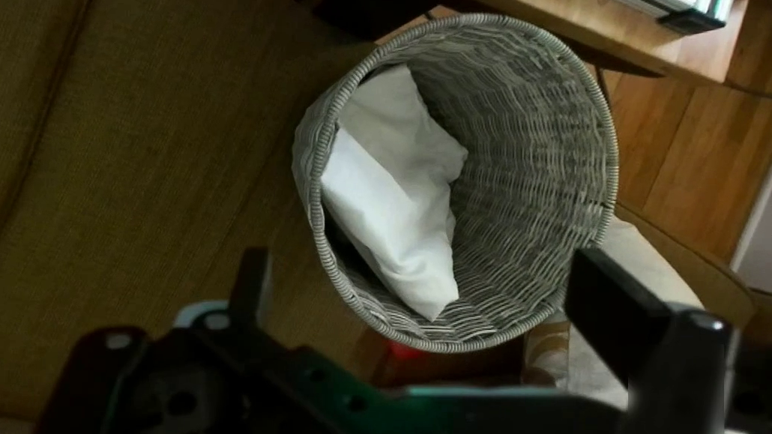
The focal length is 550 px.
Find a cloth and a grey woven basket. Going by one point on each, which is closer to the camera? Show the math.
Cloth: pixel (381, 211), depth ~ 46.3 cm
Grey woven basket: pixel (510, 93), depth ~ 53.0 cm
Comparison: 46.3 < 53.0
Closer: cloth
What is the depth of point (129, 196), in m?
0.654
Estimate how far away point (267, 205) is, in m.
0.693
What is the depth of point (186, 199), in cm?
66.8
